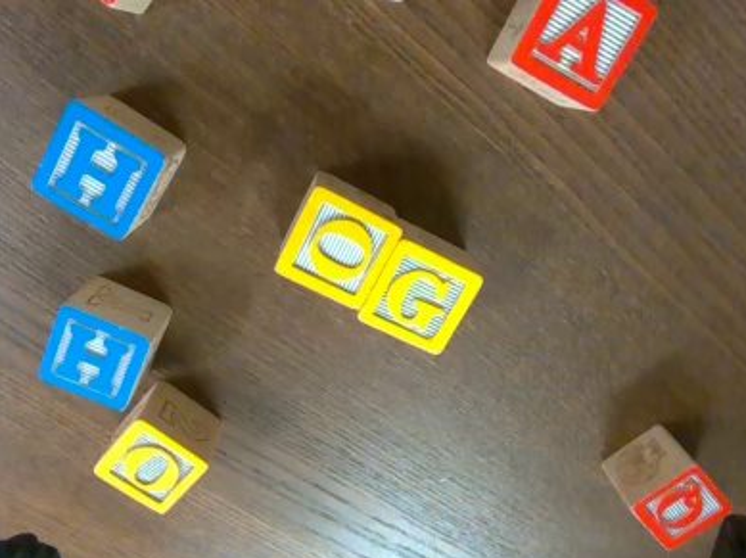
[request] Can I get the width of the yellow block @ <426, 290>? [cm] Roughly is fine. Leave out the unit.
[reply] 3
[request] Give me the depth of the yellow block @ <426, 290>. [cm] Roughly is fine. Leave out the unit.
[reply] 20
